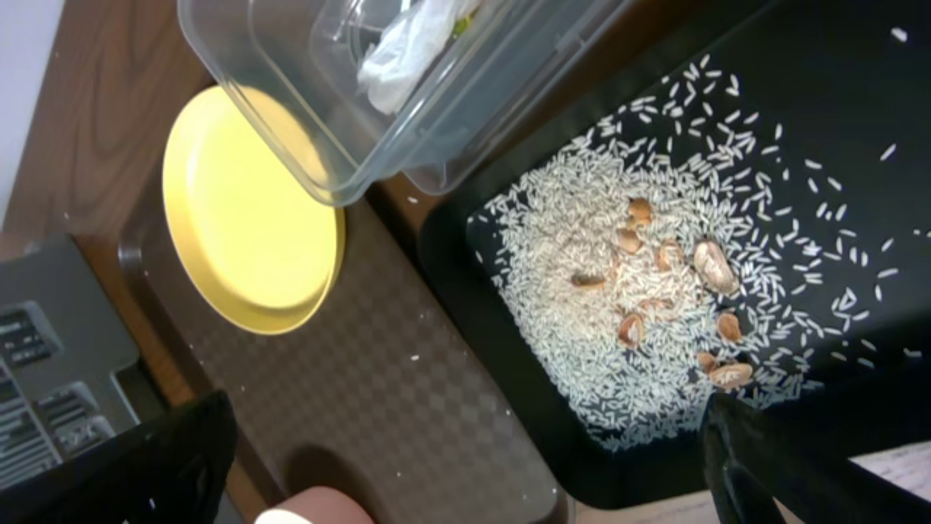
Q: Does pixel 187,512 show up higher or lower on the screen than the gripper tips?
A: lower
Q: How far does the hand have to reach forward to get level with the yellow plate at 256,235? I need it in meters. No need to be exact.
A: roughly 0.27 m
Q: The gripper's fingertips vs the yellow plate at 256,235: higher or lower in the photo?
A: lower
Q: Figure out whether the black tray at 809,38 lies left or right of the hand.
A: right
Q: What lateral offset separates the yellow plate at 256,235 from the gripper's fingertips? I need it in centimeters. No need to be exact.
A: 16 cm left
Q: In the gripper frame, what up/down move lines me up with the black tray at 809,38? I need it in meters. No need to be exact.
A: 0.07 m up
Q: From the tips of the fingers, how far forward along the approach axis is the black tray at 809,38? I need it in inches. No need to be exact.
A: roughly 6 in
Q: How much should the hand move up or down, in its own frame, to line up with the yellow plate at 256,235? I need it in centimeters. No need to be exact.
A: 7 cm down
